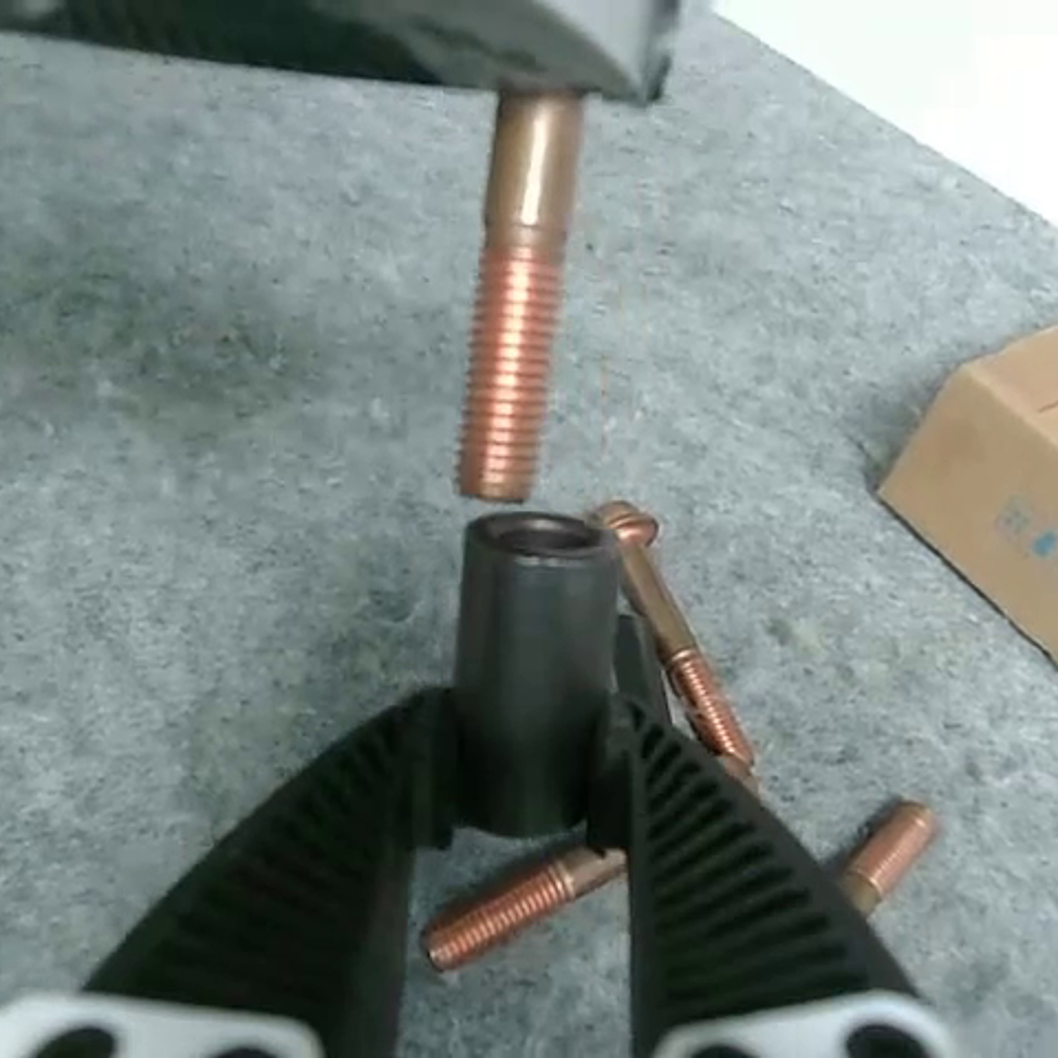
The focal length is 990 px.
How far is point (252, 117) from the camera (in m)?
0.368
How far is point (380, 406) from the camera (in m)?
0.281
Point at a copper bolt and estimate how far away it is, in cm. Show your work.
Pixel: (532, 181)
Edge pixels: (491, 500), (542, 95)
Size in pixels = √((542 - 491)² + (500 - 95)²) = 408 px
Actual size ≈ 4.2 cm
Distance from the camera = focal length × actual size / size in pixels = 990 × 4.2 / 408 = 10.2 cm
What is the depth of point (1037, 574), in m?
0.257
